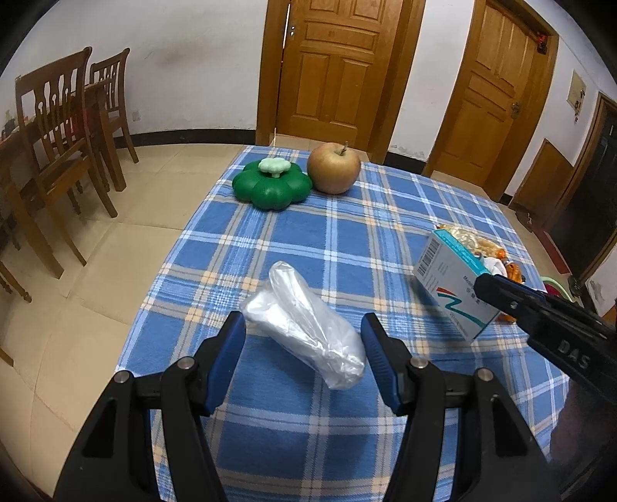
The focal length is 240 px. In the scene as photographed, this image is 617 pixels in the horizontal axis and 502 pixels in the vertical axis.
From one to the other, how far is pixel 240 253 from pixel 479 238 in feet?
0.878

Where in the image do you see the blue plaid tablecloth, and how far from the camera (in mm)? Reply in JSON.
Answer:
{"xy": [346, 239], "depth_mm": 249}

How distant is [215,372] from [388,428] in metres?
0.132

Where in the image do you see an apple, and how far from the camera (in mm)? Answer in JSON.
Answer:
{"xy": [332, 168], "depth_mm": 269}

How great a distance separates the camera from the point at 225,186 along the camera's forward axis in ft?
0.954

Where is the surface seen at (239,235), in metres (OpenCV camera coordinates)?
(-0.067, -0.020, 0.234)

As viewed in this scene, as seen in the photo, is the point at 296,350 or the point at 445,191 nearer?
the point at 296,350

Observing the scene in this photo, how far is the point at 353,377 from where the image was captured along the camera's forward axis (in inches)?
3.96

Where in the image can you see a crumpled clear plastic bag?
[309,328]

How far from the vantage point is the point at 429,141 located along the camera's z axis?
1.485 meters

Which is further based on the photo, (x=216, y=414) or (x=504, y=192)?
(x=504, y=192)

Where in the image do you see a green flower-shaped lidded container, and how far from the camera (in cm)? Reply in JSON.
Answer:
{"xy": [272, 185], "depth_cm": 25.7}

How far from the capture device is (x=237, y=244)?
226mm

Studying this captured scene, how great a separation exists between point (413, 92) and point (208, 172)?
1.486 meters

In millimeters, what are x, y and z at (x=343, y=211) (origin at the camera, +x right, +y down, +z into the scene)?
(45, -53, 284)

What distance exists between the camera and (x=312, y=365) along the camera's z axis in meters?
0.108

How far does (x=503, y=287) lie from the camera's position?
11.3cm

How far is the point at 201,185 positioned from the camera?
4.124ft

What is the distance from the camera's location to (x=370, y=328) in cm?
10.4

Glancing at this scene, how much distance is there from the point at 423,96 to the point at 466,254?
168.4 cm
